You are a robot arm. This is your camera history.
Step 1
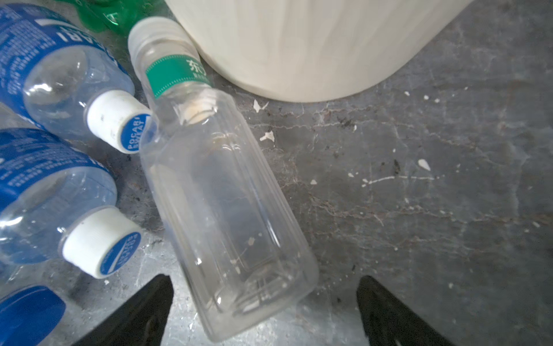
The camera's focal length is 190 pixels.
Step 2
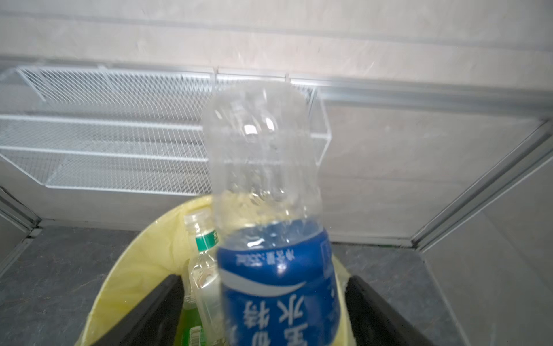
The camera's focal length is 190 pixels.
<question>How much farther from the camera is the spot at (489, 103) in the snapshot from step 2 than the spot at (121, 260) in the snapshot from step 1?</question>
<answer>184 mm</answer>
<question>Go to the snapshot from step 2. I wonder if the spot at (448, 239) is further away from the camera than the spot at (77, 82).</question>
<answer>yes</answer>
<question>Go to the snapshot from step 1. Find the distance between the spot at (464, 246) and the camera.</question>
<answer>128 mm</answer>
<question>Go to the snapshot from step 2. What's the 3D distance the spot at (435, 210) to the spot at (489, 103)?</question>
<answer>314 mm</answer>
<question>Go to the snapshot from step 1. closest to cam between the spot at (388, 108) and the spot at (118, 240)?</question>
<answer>the spot at (118, 240)</answer>
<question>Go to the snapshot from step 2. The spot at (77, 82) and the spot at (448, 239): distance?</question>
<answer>871 mm</answer>
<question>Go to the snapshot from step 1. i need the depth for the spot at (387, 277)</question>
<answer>129 mm</answer>
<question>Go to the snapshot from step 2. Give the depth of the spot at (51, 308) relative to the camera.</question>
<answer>438 mm</answer>
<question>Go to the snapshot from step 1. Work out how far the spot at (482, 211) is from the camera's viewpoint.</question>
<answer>130 mm</answer>
